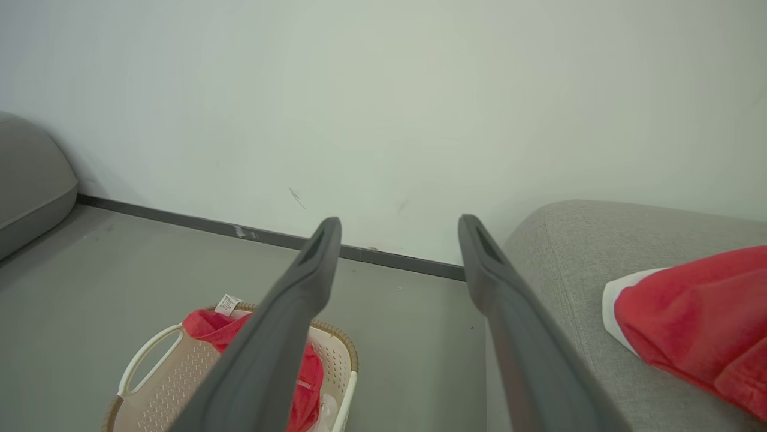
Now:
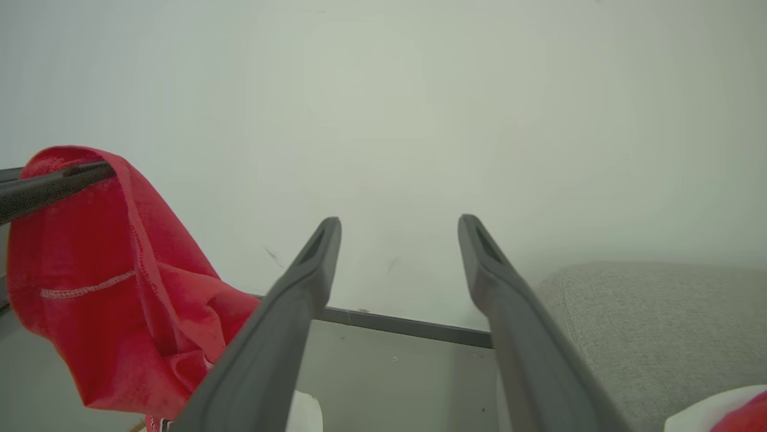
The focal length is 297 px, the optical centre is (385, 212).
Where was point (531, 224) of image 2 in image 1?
[526, 171]
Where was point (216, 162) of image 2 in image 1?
[250, 105]
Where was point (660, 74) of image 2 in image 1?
[642, 42]
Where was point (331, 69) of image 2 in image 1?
[364, 22]
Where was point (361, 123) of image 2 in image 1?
[386, 73]
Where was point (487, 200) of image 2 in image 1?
[490, 148]
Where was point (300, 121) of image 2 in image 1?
[332, 69]
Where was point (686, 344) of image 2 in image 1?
[631, 245]
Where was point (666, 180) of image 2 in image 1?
[640, 136]
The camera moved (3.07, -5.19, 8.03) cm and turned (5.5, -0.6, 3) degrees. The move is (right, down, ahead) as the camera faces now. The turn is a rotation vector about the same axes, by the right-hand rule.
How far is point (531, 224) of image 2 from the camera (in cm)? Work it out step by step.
Match in image 1: (526, 171)
Lens distortion: small
Without the rotation = (526, 171) rotated by (-5.5, 0.6, -3) degrees = (527, 192)
Parallax in y = 192 - 224 = -32 px
Pixels from centre = 192 - 212 = -20 px
Depth = (focal length · move down - pixels from centre · move ahead) / parallax = (297 · (-5.19) - (-20) · 8.03) / (-32) = (-1541.43 - (-160.6)) / (-32) = -1380.83 / (-32) = 43.2 cm
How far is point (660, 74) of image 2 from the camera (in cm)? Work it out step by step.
Match in image 1: (642, 42)
Lens distortion: too large to triangulate
Depth by eye ≈ 30.3 cm
